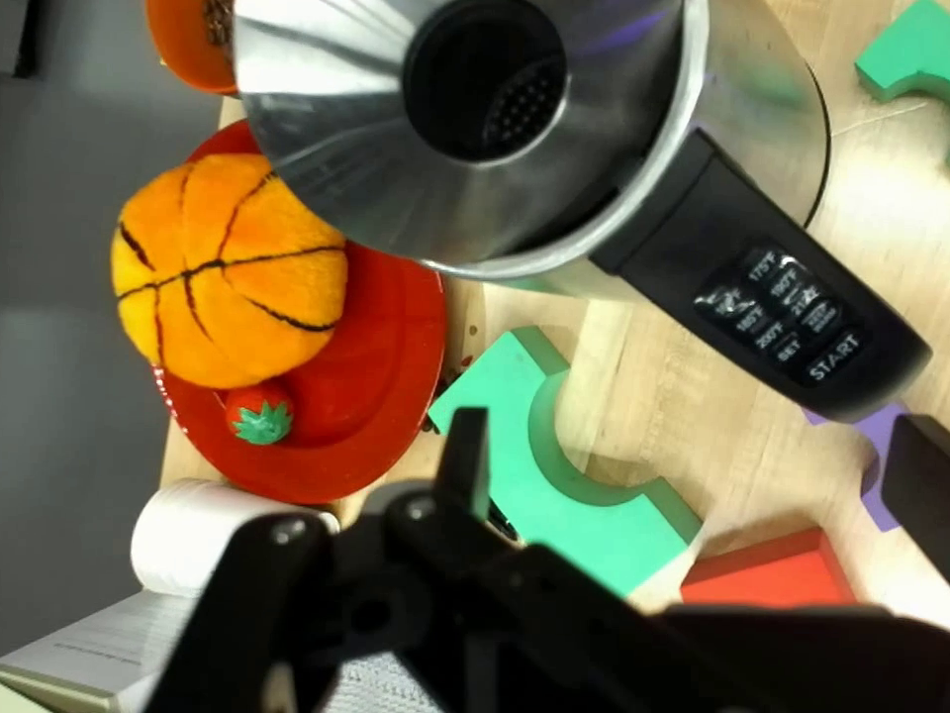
<question>I'm curious how wide the button panel at (x=785, y=307) is. Measure in inches.</question>
<answer>1.0 in</answer>
<question>What's the spatial distance between the orange pumpkin at (x=229, y=267) and the button panel at (x=785, y=307)? Measure in inches.</question>
<answer>12.6 in</answer>
